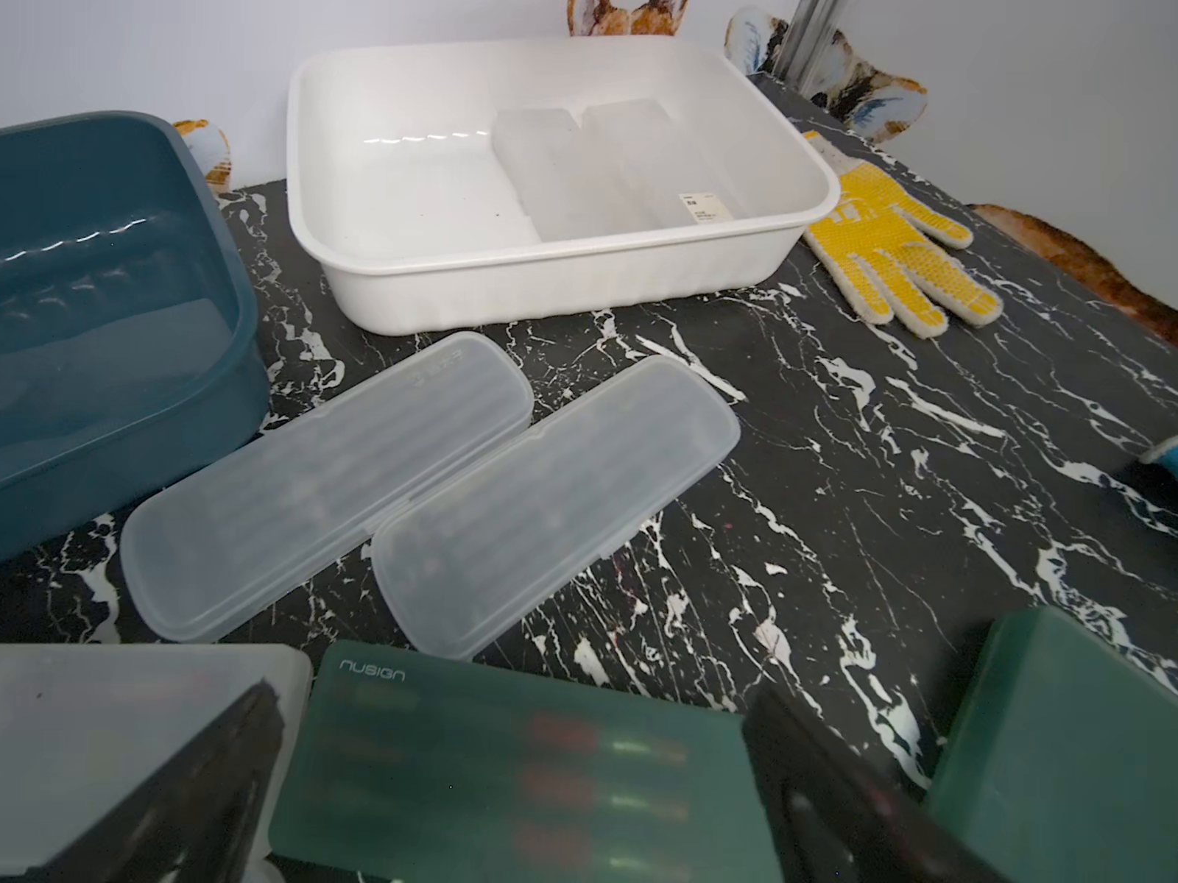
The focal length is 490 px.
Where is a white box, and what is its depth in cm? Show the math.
Location: (555, 283)
Endpoints: (288, 199), (820, 157)
Size in pixels = sqrt((820 - 288)^2 + (199 - 157)^2) = 534 px
Physical size ≈ 34.6 cm
Distance from the camera = focal length * physical size / size in pixels = 490 * 34.6 / 534 = 31.7 cm
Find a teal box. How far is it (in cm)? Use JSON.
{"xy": [19, 490], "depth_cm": 19.8}
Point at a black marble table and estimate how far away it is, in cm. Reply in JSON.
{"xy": [900, 474], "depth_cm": 29.8}
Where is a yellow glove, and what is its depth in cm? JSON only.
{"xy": [891, 253], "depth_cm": 39.6}
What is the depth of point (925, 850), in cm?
6.1
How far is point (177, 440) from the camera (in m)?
0.228
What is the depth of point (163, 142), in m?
0.310
